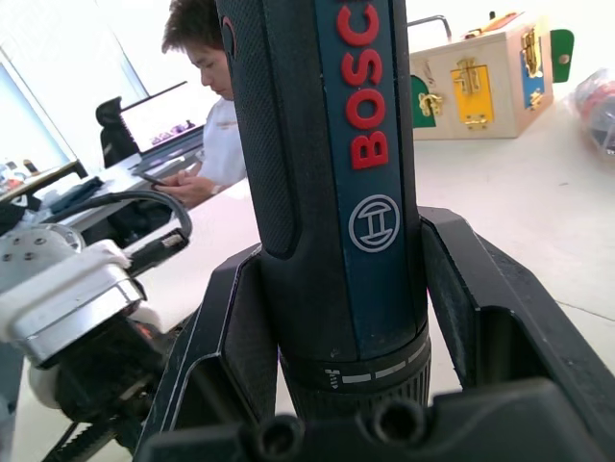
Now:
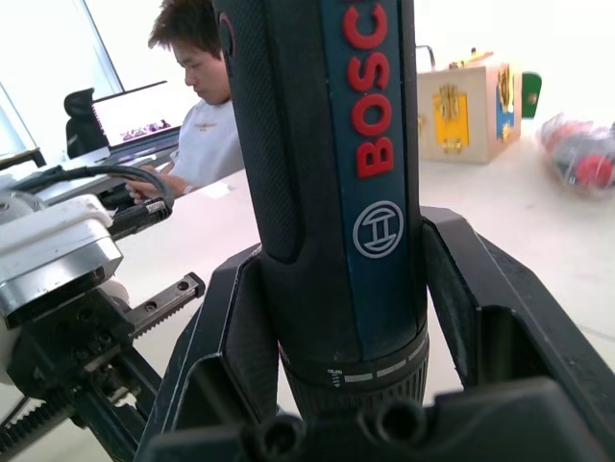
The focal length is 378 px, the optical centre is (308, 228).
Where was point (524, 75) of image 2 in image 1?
[552, 34]
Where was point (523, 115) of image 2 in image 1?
[554, 79]
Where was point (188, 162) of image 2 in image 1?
[214, 162]
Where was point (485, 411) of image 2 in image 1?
on the gripper
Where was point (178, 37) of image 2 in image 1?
[189, 38]
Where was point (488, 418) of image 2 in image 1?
on the gripper
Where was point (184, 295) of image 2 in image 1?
hidden
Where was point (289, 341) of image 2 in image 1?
on the gripper
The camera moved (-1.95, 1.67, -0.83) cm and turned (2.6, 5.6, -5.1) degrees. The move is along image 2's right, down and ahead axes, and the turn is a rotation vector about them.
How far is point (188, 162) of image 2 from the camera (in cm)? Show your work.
Match in image 1: (214, 162)
Lens distortion: small
Corrected for the turn = (214, 162) rotated by (-2.6, -5.6, 5.1) degrees = (180, 168)
Disparity in x = 180 − 188 = -8 px, too small to triangulate
Depth by eye ≈ 102.0 cm
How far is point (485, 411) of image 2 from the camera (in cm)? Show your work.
Match in image 1: it moves with the camera, so can't triangulate
Depth by eye ≈ 4.7 cm
